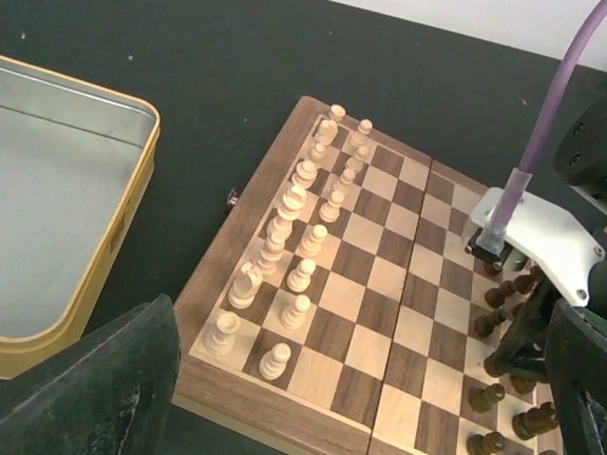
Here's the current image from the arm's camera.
the dark brown chessman near (483,399) z distance from camera	32.2 cm.
the tin tray near (61,145) z distance from camera	35.6 cm.
the board near (382,370) z distance from camera	31.9 cm.
pre-approach TCP alignment for the dark brown chessman near (483,399)	8.0 cm right, then 21.1 cm down.
lateral gap from the fingertips to the board near (382,370)	1.1 cm right.
the tin tray near (61,145) side-to-side offset from the gripper axis	23.1 cm left.
hand-cam up/down offset from the gripper's centerline to the board near (382,370)	19.1 cm down.
